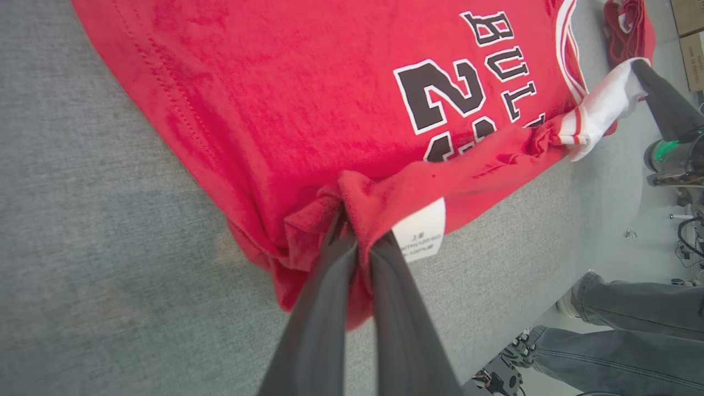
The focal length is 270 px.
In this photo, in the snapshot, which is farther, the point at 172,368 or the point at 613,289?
the point at 613,289

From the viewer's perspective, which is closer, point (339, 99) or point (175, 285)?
point (175, 285)

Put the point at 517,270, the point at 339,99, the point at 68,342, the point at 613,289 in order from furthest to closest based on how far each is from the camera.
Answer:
the point at 613,289 > the point at 517,270 > the point at 339,99 > the point at 68,342

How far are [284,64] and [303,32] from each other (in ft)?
0.07

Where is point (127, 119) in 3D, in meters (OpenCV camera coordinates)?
(-0.088, -0.028, 0.102)

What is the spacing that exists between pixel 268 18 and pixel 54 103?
9.2cm

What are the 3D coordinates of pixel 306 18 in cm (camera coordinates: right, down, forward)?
(-2.3, -8.8, 13.6)

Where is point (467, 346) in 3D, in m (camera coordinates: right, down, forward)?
(0.091, 0.122, 0.208)

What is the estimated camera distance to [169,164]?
0.11m

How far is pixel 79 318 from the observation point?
94 millimetres

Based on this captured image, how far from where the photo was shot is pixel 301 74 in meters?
0.13

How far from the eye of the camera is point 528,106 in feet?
0.73

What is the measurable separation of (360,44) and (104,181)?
13.7cm

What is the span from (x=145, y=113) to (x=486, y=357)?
0.29 metres

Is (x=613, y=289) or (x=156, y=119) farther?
(x=613, y=289)

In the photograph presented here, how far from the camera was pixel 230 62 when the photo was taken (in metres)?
0.12

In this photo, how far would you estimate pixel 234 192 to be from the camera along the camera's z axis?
117 millimetres

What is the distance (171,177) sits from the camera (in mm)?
109

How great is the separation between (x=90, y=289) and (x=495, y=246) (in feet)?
0.79

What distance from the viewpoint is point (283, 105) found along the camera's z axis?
0.424 feet

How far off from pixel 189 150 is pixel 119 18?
2.24 inches

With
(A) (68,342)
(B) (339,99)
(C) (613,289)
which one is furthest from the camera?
(C) (613,289)

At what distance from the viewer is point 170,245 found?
108 mm
